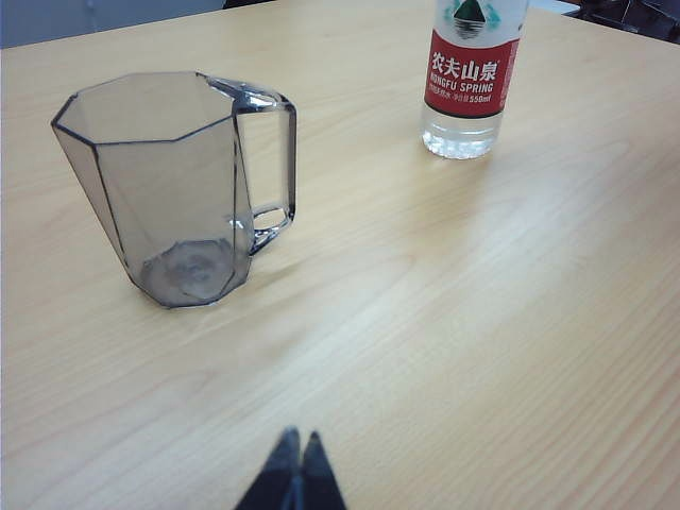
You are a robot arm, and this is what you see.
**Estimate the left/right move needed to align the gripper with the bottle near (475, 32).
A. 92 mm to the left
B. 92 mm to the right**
B

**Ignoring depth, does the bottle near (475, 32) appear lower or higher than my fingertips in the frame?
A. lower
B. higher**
B

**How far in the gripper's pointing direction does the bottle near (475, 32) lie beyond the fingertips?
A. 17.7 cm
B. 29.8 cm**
B

